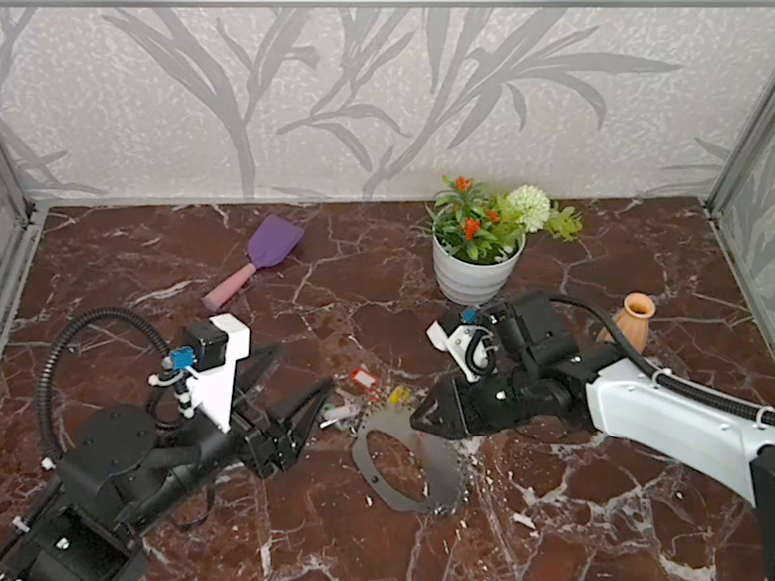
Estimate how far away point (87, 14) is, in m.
1.007
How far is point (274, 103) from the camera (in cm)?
112.3
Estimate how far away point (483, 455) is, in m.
0.947
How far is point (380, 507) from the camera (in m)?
0.901
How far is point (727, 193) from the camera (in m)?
1.232
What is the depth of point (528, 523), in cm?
88.9
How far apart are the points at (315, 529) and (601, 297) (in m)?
0.555
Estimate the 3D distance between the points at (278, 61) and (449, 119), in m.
0.284
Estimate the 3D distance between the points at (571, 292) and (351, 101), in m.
0.445
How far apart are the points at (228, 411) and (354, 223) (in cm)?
64.8
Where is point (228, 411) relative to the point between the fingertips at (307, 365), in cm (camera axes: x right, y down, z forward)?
-6.1, 2.7, -8.3
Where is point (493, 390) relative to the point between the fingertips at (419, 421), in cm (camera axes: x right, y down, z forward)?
6.9, -5.3, -9.7
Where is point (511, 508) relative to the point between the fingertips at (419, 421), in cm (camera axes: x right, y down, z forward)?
11.4, 11.1, 1.6
